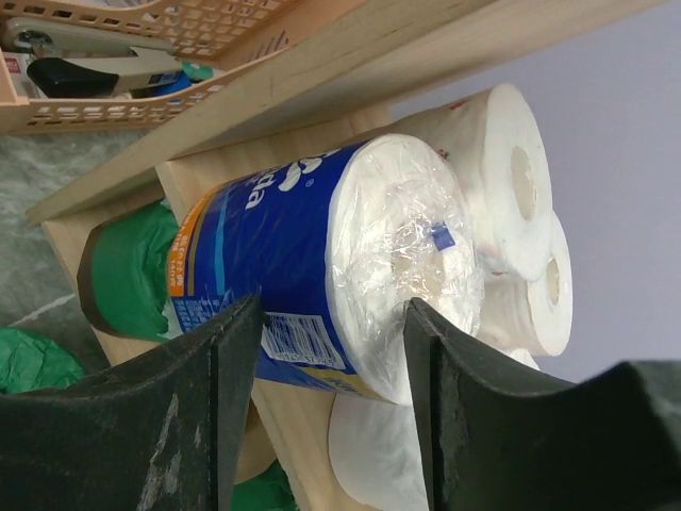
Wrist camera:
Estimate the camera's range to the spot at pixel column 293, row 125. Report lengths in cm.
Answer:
22.4 cm
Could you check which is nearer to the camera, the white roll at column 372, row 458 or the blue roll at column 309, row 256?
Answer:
the blue roll
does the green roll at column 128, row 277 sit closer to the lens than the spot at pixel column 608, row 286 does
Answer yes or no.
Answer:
yes
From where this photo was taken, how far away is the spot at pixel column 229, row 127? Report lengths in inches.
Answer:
6.4 in
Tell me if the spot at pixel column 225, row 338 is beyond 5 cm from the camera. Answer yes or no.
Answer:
yes
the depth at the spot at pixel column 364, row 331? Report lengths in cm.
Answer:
13.6 cm
